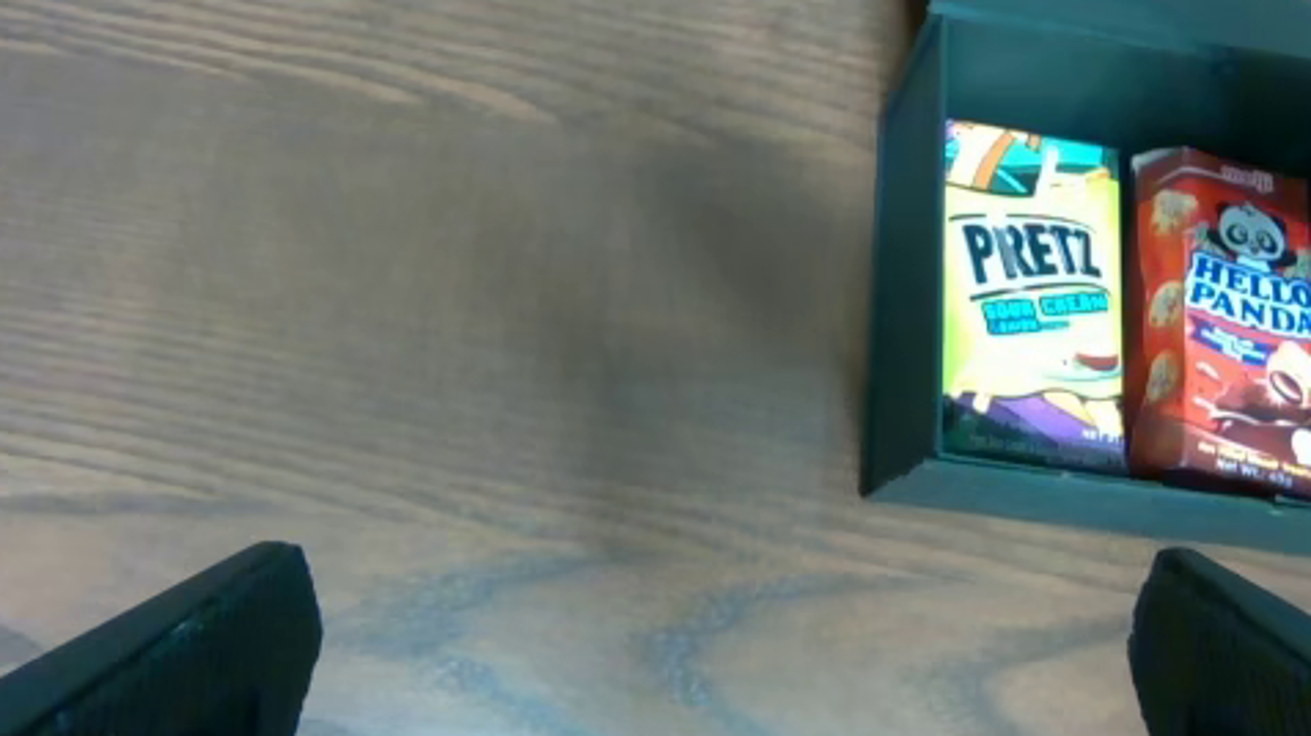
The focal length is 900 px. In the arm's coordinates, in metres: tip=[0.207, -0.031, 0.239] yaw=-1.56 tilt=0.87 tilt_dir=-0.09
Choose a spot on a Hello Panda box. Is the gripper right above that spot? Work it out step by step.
Hello Panda box: pixel (1227, 399)
Where the gripper would land: (634, 647)
Error right in the picture ≈ 0.214 m
Error up in the picture ≈ 0.086 m
Picture right, in the arm's axes = (cos(yaw), sin(yaw)) = (cos(-1.56), sin(-1.56)) = (0.011, -1.000)
Picture up, in the arm's axes = (-sin(yaw), cos(yaw)) = (1.000, 0.011)
Move = error right · picture right + error up · picture up = 0.214 · (0.011, -1.000) + 0.086 · (1.000, 0.011) = (0.088, -0.213) m
New position = tip + move = (0.207, -0.031) + (0.088, -0.213) = (0.295, -0.244) m
Distance to move = √(0.088² + (-0.213)²) = 0.230 m
Lined up (within 0.02 m)? 0.230 ≥ 0.02, so no
